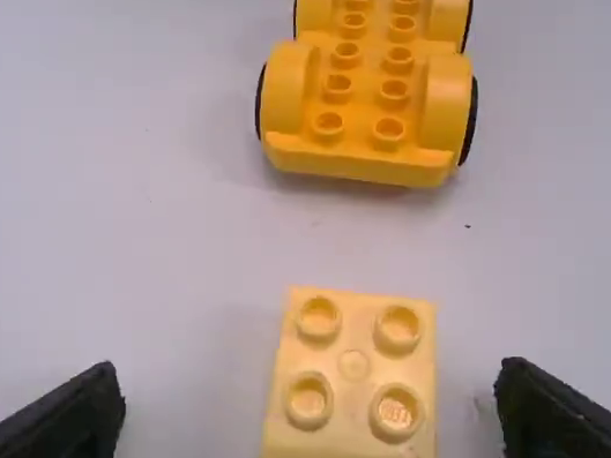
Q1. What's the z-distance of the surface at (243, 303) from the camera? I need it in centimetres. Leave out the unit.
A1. 11.8

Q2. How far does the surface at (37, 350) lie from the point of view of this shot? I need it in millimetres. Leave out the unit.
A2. 114

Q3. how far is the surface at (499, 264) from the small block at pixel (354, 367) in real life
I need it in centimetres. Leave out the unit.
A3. 5.8

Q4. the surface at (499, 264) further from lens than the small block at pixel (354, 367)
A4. yes

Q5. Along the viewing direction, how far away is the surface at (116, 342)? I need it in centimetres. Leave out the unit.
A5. 11.4

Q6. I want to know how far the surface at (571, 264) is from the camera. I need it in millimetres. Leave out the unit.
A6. 121

